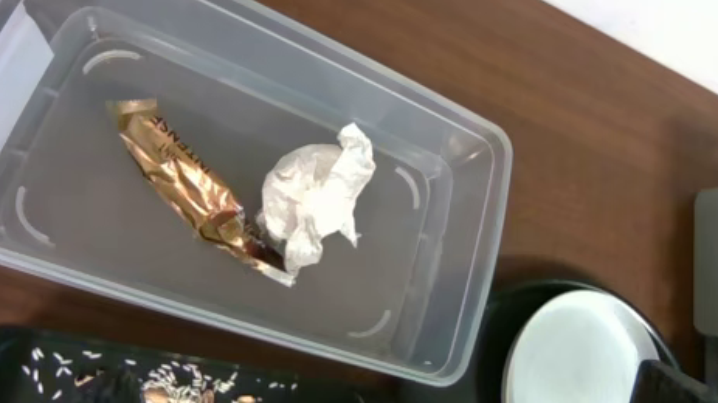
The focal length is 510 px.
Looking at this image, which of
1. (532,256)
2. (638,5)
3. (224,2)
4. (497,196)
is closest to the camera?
(224,2)

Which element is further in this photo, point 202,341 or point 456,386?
point 456,386

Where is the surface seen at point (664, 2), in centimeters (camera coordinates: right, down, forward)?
(32.2, -21.0, 51.0)

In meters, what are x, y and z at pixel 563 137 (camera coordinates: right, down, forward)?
(0.217, -0.068, 0.520)

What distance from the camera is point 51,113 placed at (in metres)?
0.357

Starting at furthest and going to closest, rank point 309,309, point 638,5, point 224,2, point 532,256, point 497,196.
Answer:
point 638,5 > point 532,256 > point 309,309 > point 497,196 > point 224,2

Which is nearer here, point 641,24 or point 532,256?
point 532,256

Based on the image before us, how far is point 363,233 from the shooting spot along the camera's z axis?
416 mm

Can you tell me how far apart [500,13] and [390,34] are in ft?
0.451

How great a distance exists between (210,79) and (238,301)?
0.563 ft

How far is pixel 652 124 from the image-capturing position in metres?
0.573

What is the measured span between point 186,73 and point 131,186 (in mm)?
97

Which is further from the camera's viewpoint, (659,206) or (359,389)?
(659,206)

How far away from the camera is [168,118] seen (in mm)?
383

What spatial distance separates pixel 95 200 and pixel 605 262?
0.467 metres

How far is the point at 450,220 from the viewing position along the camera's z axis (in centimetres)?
42.3

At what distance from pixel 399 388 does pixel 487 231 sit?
6.03 inches

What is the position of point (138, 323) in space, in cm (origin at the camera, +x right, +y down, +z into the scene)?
(-14.9, 8.3, 35.1)

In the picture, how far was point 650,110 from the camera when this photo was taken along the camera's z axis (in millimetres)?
576

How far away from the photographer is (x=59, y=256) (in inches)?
13.35

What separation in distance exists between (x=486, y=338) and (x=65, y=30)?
0.404 metres

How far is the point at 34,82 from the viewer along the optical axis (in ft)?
1.101

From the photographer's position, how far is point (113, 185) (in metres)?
0.360
